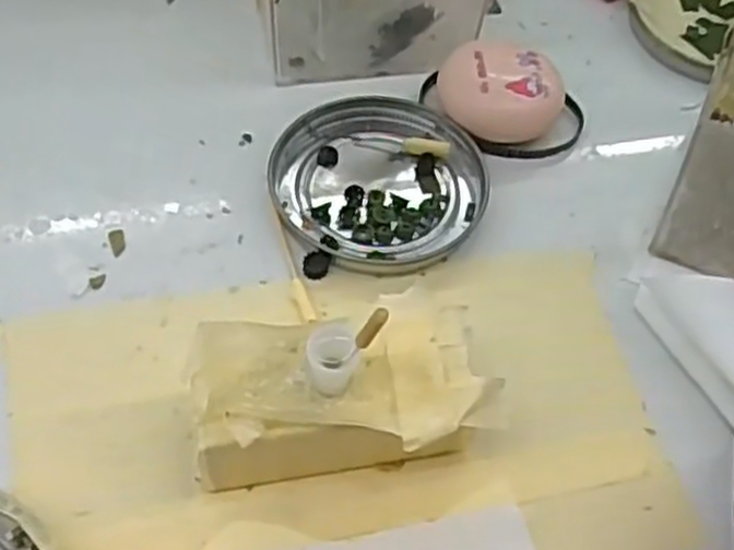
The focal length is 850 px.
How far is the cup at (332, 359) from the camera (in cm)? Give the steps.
Edges: (332, 323), (332, 396)
True span ≈ 2.0 cm
Span in the image = 396 - 323 = 73 px
Distance from the camera = focal length · true span / span in the image = 850 · 2.0 / 73 = 23.3 cm
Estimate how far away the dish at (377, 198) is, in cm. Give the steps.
Edges: (266, 183), (489, 183)
True span ≈ 8.4 cm
Span in the image = 489 - 266 = 223 px
Distance from the camera = focal length · true span / span in the image = 850 · 8.4 / 223 = 32.0 cm
